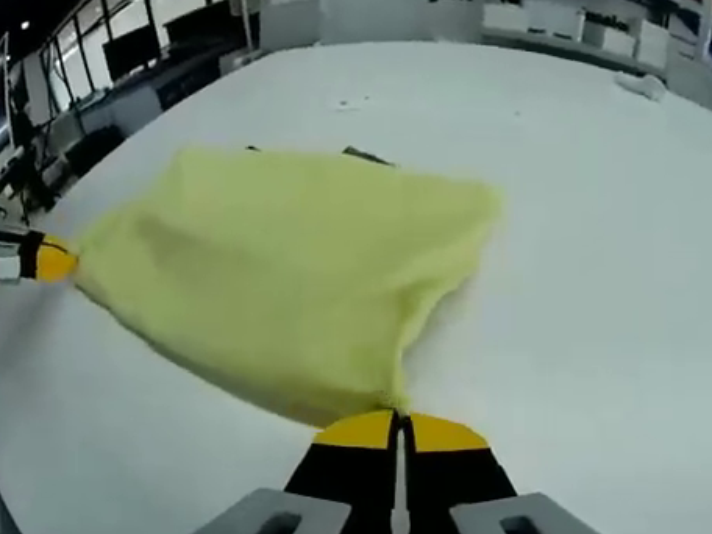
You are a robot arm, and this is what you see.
**Camera distance of pixel (586,359)?
[A] 7.9 centimeters [B] 4.6 centimeters [C] 13.5 centimeters [D] 23.2 centimeters**
C

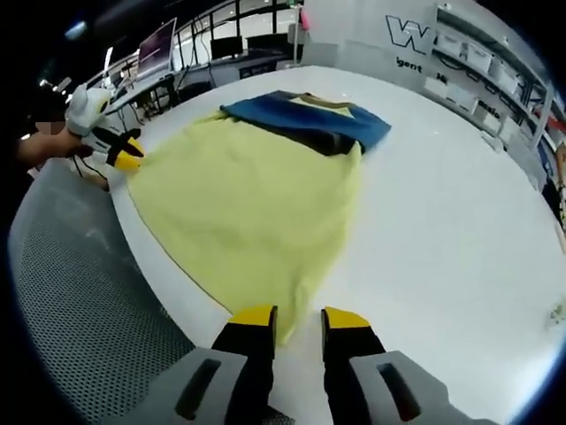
**Camera distance of pixel (341,212)?
[A] 63.4 centimeters [B] 32.3 centimeters [C] 16.5 centimeters**
C

